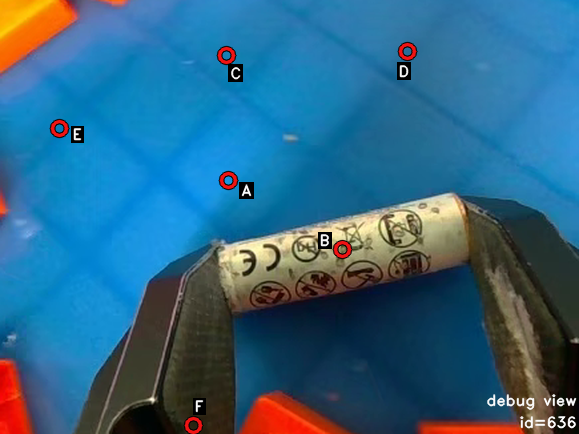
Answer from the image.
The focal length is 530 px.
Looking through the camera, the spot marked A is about 12.4 cm away.
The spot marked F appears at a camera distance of 7.0 cm.
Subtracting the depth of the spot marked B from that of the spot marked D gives 3.1 cm.
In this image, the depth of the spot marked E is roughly 13.4 cm.
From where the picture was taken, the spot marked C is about 13.5 cm away.
